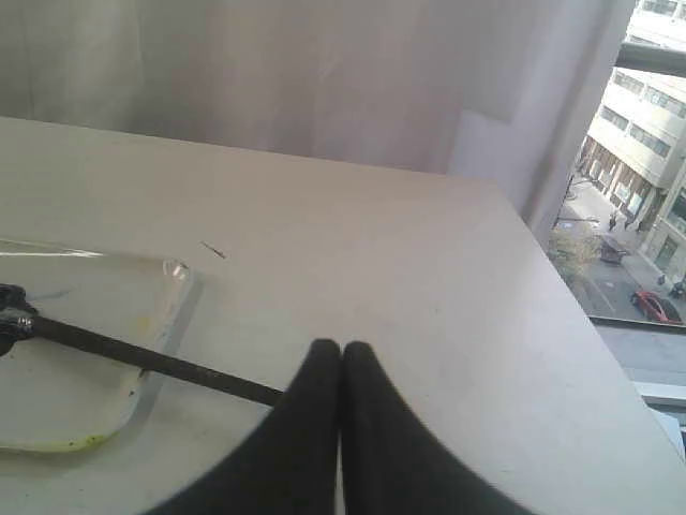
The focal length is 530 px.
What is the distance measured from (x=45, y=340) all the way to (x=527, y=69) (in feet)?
2.092

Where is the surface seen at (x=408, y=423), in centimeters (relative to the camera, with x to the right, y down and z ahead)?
(1.0, 2.8, 7.7)

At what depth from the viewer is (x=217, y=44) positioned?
712 mm

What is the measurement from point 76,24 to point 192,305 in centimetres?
48.9

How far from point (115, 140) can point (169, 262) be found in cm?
33.8

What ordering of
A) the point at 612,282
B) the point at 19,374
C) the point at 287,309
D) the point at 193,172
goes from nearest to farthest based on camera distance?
the point at 19,374 → the point at 287,309 → the point at 193,172 → the point at 612,282

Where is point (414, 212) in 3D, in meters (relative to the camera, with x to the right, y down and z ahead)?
(0.088, -0.026, 0.641)

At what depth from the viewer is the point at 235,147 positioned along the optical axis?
789 mm

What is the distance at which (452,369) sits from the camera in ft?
1.335

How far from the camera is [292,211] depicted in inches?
24.01

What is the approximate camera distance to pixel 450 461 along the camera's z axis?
0.228ft

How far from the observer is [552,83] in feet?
2.350

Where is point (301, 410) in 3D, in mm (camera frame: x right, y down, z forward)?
(-6, 26, 79)

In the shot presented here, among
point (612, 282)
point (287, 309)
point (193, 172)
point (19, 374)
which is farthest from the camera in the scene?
point (612, 282)

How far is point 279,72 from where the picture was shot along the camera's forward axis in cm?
72.7

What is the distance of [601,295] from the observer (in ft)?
6.783

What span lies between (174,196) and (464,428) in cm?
41.2

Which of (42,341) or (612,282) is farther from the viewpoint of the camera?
(612,282)

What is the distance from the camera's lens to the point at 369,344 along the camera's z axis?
0.325ft

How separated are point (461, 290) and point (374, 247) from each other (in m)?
0.104

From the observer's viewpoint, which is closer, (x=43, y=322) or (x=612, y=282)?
(x=43, y=322)

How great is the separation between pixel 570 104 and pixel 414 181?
237mm

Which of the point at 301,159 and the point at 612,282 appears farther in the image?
the point at 612,282
